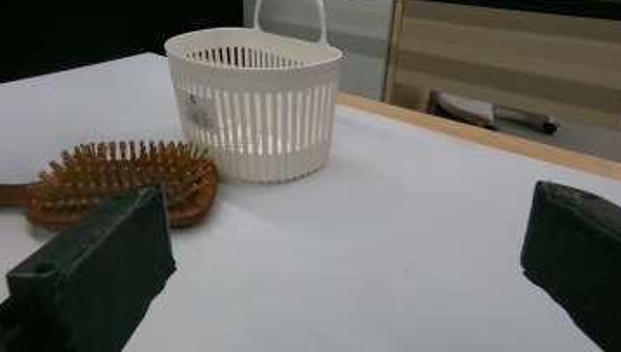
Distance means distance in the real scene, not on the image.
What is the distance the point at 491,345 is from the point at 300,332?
0.323ft

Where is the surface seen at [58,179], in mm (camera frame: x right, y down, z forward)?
(-191, 3, 286)

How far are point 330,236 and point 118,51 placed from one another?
4.877ft

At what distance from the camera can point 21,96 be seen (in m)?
0.482

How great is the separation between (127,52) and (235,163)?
140.7 centimetres

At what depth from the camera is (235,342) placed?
19.1 cm

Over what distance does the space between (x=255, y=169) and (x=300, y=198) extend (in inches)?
1.74

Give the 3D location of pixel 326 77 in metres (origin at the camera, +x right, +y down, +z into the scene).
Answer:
(0.013, -0.077, 0.291)

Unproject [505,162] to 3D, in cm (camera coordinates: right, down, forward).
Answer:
(19.2, -1.4, 36.9)

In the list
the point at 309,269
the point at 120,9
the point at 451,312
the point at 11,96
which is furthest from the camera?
the point at 120,9

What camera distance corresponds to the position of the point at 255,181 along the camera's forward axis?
31.6 cm

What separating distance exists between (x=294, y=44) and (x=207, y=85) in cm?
11.4

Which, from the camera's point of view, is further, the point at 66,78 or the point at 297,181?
the point at 66,78

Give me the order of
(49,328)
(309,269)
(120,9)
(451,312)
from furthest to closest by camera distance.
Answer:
(120,9) → (309,269) → (451,312) → (49,328)

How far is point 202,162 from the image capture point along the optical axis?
0.305m

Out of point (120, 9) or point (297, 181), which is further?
point (120, 9)

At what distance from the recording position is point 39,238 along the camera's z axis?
0.253m

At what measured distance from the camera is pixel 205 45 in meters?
0.371

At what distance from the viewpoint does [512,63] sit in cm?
126.3

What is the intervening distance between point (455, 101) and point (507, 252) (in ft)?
5.919

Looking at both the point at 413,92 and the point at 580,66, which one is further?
the point at 413,92

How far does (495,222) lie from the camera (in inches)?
11.09

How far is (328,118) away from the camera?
32.1cm
